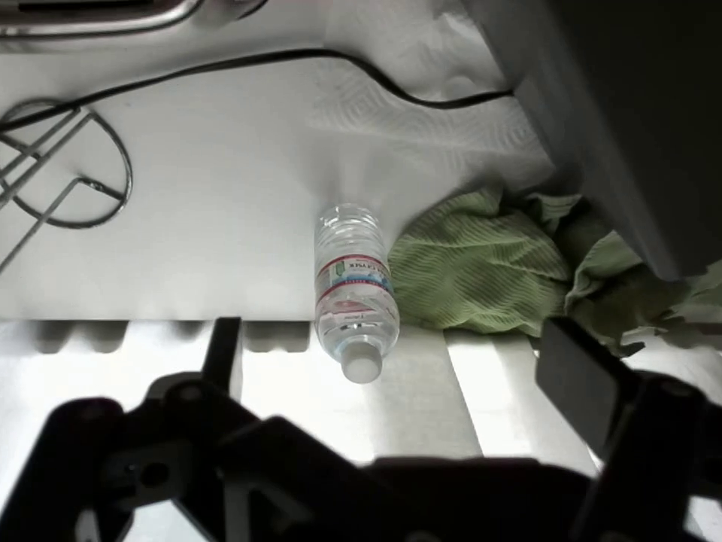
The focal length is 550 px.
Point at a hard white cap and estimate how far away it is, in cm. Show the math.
Position in the image: (360, 360)
Opposite edges: (361, 342), (361, 383)
Apparent size = 383 − 342 = 41 px
Actual size ≈ 2.8 cm
Depth = focal length × actual size ÷ apparent size = 550 × 2.8 ÷ 41 = 37.6 cm
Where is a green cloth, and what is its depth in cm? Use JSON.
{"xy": [504, 262], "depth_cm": 50.0}
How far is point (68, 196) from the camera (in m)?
0.519
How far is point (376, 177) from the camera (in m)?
0.494
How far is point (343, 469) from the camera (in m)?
0.086
